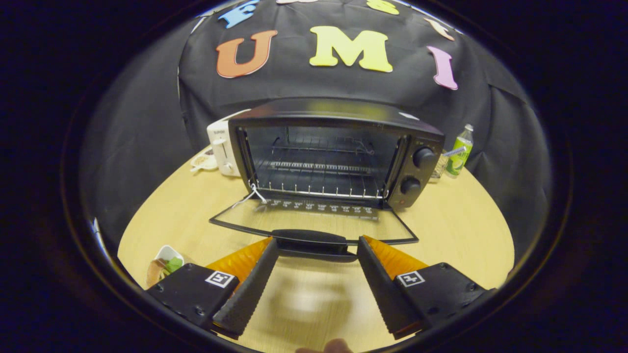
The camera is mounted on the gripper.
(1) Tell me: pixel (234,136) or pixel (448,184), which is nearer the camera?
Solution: pixel (234,136)
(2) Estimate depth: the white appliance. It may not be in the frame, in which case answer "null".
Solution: 0.309 metres
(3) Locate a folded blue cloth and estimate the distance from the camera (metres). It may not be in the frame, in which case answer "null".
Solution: null
